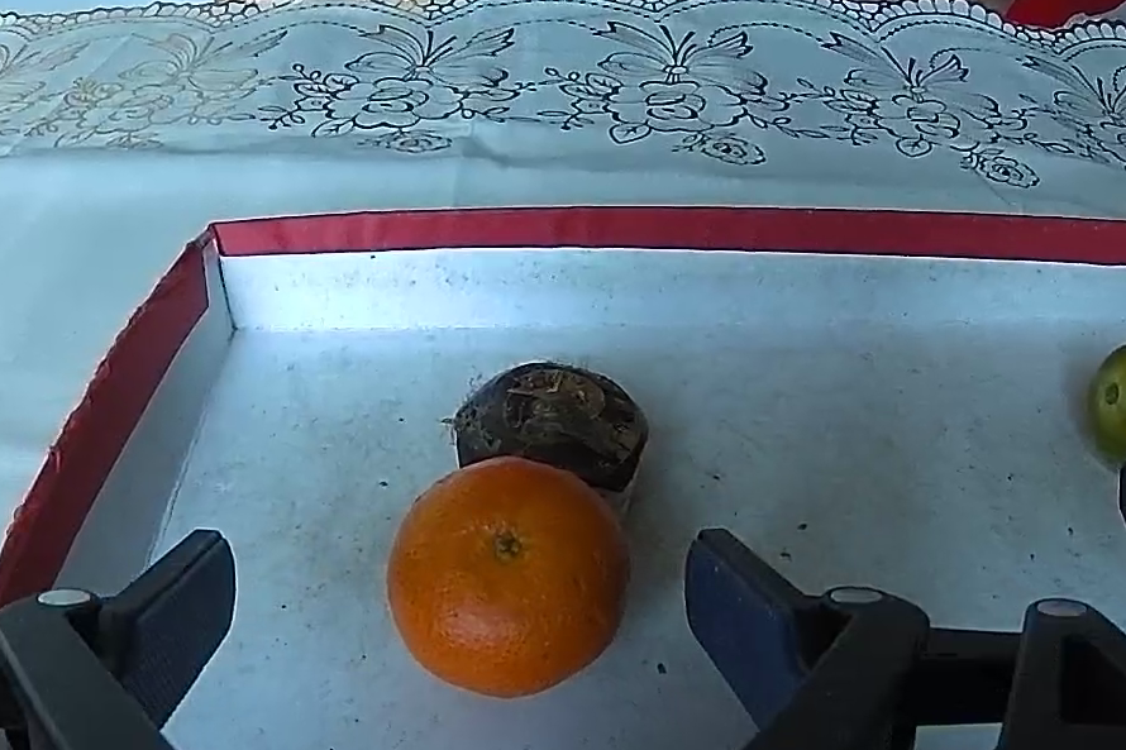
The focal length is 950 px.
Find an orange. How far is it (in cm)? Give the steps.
Position in the image: (510, 559)
Edges: (391, 547), (622, 605)
Span in pixels = sqrt((622 - 391)**2 + (605 - 547)**2) = 238 px
Real span ~ 4.2 cm
Distance from the camera = focal length * real span / span in pixels = 950 * 4.2 / 238 = 16.8 cm
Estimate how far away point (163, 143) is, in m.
0.380
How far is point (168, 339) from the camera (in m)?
0.227
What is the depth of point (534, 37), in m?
0.461
